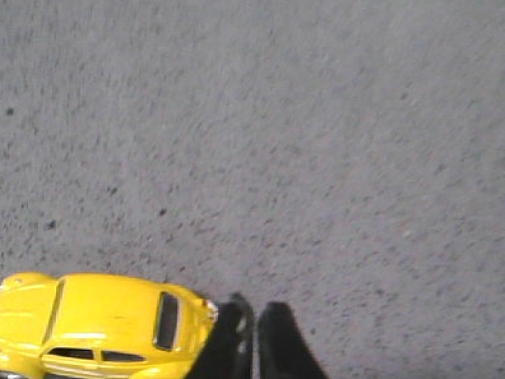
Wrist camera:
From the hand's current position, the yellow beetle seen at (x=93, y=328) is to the left.
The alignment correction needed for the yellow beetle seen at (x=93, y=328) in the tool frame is 6.8 centimeters to the left and 8.5 centimeters down.
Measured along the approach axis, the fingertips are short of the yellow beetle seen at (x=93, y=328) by 13.2 centimeters.
